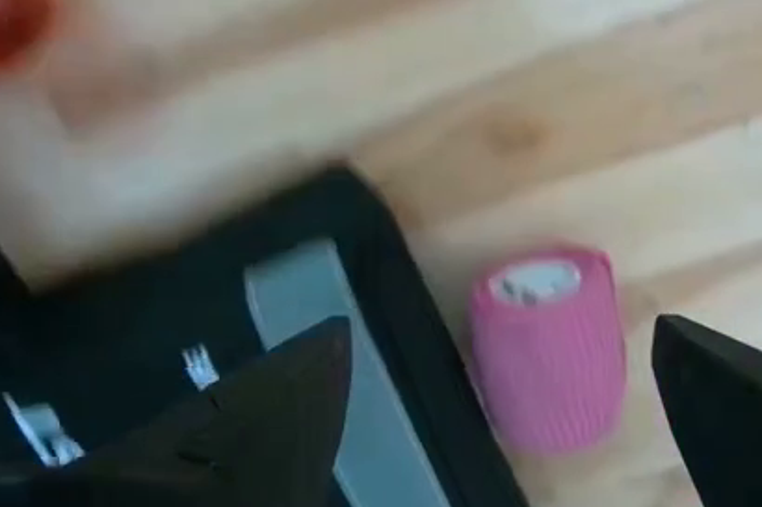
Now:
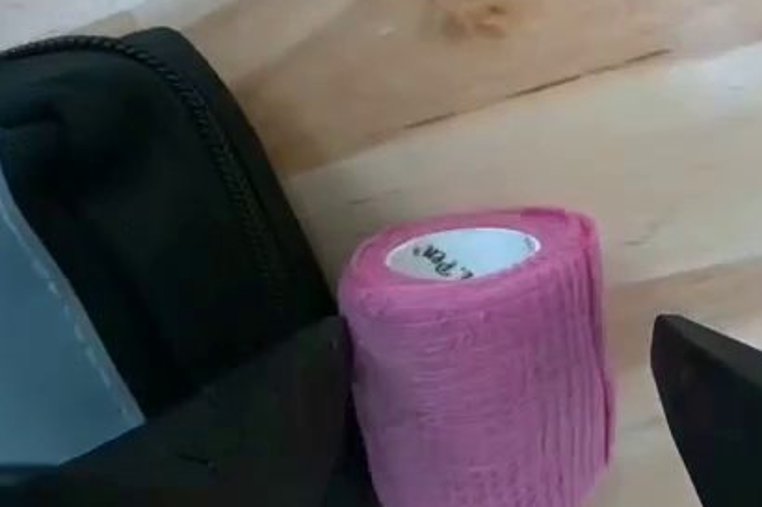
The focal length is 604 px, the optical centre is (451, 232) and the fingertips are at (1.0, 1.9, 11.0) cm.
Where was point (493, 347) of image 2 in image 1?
[561, 338]
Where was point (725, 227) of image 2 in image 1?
[672, 244]
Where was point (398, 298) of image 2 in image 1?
[508, 315]
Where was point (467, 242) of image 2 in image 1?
[535, 270]
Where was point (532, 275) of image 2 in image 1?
[580, 296]
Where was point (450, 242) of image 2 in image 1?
[525, 271]
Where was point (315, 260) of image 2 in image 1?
[427, 288]
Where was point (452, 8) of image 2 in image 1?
[506, 134]
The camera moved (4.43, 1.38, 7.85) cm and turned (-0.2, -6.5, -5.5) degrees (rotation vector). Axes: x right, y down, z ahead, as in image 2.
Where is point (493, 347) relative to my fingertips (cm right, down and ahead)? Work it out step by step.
Match in image 1: (561, 338)
Lens distortion: small
Without the rotation = (561, 338) rotated by (0.2, 6.5, 5.5) degrees = (622, 352)
Parallax in x = 622 − 493 = 129 px
Pixels from centre = 622 − 451 = 171 px
Depth = (focal length × move right − pixels from centre × move ahead) ÷ parallax = (604 × 4.43 − 171 × 7.85) ÷ 129 = (2675.72 − 1342.35) ÷ 129 = 1333.37 ÷ 129 = 10.3 cm
Right of the camera = (x − centre x) × depth ÷ focal length = (493 − 451) × 10.3 ÷ 604 = 0.7 cm
Down from the camera = (y − centre y) × depth ÷ focal length = (347 − 232) × 10.3 ÷ 604 = 2.0 cm
From the fingertips = (right, down, depth) − fingertips = (0.7, 2.0, 10.3) − (1.0, 1.9, 11.0) = (-0.3, 0.1, -0.7) cm
Between the fingers? yes
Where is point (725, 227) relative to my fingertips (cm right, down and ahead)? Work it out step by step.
Match in image 1: (672, 244)
Lens distortion: small
Without the rotation = (672, 244) rotated by (0.2, 6.5, 5.5) degrees = (751, 268)
Parallax in y = 268 − 227 = 41 px
Pixels from centre = 268 − 232 = 36 px
Depth = (focal length × move down − pixels from centre × move ahead) ÷ parallax = (604 × 1.38 − 36 × 7.85) ÷ 41 = (833.52 − 282.6) ÷ 41 = 550.92 ÷ 41 = 13.4 cm
Right of the camera = (x − centre x) × depth ÷ focal length = (725 − 451) × 13.4 ÷ 604 = 6.1 cm
Down from the camera = (y − centre y) × depth ÷ focal length = (227 − 232) × 13.4 ÷ 604 = -0.1 cm
From the fingertips = (right, down, depth) − fingertips = (6.1, -0.1, 13.4) − (1.0, 1.9, 11.0) = (5.1, -2.0, 2.4) cm
Between the fingers? no
